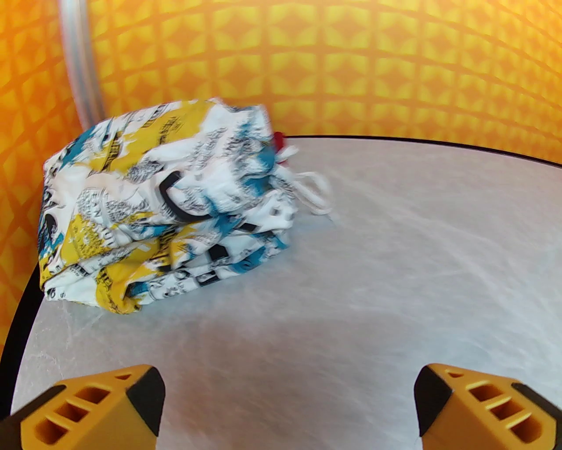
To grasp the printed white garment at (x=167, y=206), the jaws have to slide left.
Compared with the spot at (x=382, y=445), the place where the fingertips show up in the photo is higher.
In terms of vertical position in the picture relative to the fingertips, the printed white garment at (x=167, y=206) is further up.
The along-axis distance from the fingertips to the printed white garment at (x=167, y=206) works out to 0.14 meters.
